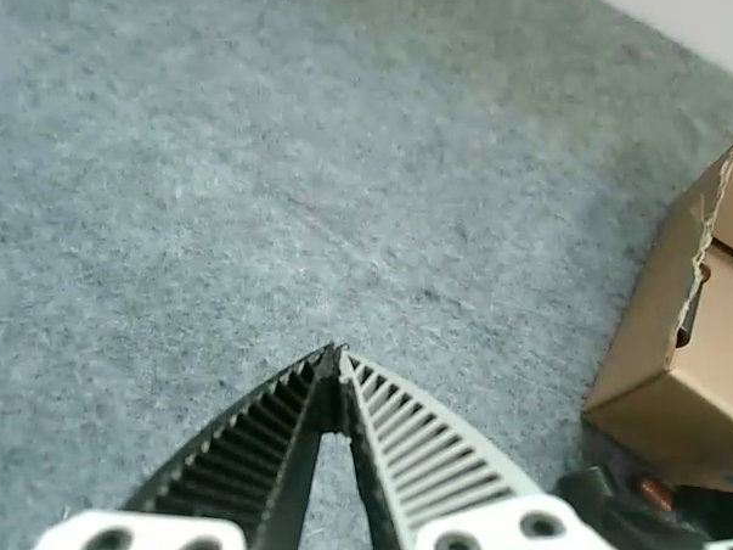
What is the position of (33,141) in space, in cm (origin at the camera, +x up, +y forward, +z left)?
(5.4, 22.6, 13.6)

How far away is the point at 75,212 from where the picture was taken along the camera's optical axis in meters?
0.21

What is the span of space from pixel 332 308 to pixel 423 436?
12.6cm

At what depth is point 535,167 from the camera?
282mm

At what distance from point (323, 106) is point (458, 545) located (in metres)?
0.23

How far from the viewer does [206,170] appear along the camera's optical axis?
0.24 m

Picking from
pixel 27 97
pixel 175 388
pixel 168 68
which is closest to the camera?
pixel 175 388

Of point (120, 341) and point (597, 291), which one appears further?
point (597, 291)

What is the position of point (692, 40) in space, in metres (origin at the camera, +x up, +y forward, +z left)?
(0.161, 0.378, -0.224)

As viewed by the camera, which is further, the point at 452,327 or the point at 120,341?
the point at 452,327

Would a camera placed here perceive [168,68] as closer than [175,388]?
No

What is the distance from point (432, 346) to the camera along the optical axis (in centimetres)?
21.6

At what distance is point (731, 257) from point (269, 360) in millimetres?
235

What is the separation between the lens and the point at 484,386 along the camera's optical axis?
0.698 feet

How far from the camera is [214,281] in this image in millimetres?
211

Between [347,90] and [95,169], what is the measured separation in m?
0.13

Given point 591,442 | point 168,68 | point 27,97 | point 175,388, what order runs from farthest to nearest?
point 168,68
point 27,97
point 591,442
point 175,388

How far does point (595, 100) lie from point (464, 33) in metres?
0.09

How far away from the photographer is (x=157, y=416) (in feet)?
0.60

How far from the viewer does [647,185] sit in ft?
0.96

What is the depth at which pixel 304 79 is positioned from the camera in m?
0.28

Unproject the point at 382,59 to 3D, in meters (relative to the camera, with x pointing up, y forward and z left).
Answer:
(0.117, 0.299, -0.009)

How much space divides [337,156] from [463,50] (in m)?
0.12
